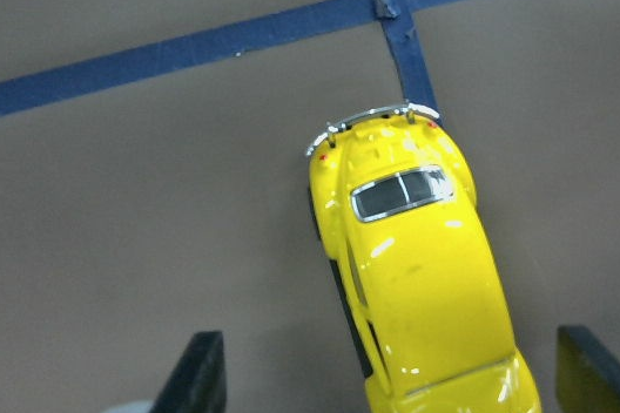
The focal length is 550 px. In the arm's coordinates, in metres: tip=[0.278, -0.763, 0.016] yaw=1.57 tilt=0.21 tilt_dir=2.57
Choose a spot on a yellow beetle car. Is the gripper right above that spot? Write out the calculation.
Yellow beetle car: pixel (408, 262)
Where the gripper would land: (386, 340)
Error right in the picture ~ 0.001 m
Error up in the picture ~ 0.027 m
Picture right, in the arm's axes = (cos(yaw), sin(yaw)) = (cos(1.57), sin(1.57)) = (0.001, 1.000)
Picture up, in the arm's axes = (-sin(yaw), cos(yaw)) = (-1.000, 0.001)
Move = error right * picture right + error up * picture up = 0.001 * (0.001, 1.000) + 0.027 * (-1.000, 0.001) = (-0.027, 0.001) m
Target = tip + move = (0.278, -0.763) + (-0.027, 0.001) = (0.251, -0.762) m
Length of the move = sqrt((-0.027)**2 + 0.001**2) = 0.027 m
Lined up (within 0.02 m)? 0.027 >= 0.02, so no
